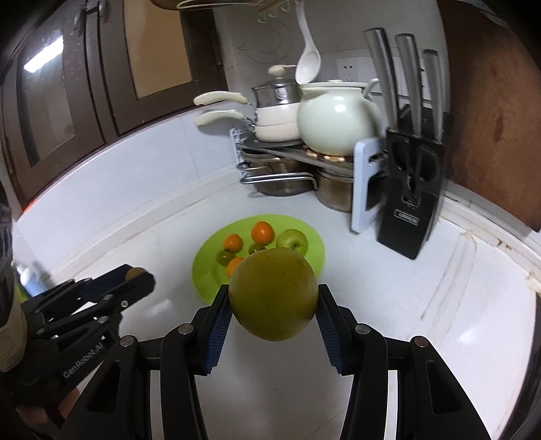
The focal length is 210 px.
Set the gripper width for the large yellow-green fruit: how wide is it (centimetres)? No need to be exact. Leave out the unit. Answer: 5
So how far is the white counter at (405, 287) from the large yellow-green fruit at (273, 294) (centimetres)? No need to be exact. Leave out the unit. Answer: 26
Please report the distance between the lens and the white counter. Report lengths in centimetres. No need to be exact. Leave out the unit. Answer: 26
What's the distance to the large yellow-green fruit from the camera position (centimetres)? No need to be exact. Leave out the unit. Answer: 9
